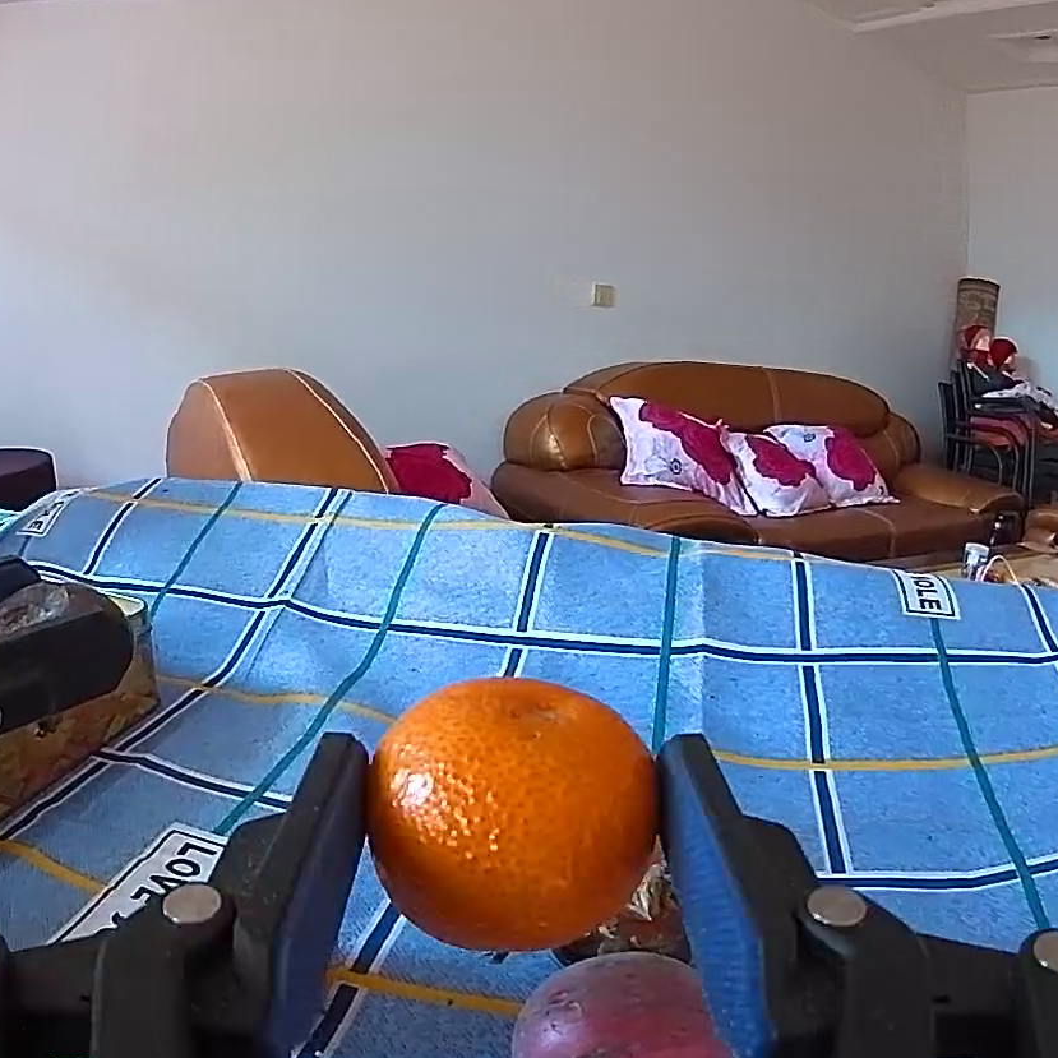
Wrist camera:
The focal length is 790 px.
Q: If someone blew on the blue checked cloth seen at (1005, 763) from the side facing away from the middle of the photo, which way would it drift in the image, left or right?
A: left
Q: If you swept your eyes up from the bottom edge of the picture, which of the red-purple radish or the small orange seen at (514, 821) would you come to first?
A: the red-purple radish
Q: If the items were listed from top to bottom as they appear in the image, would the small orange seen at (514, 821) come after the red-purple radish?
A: no
